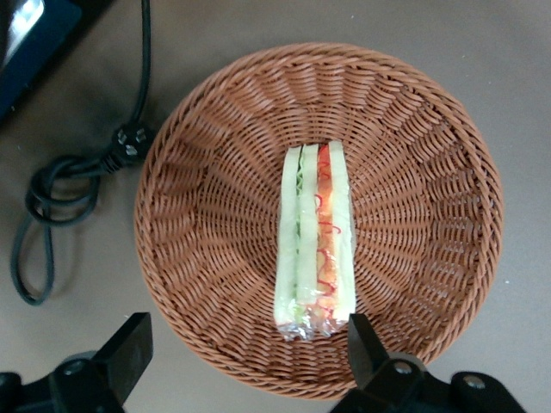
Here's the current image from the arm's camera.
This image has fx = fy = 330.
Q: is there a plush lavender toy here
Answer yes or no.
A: No.
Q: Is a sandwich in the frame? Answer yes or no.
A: Yes.
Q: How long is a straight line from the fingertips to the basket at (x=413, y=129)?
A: ~0.207 metres.
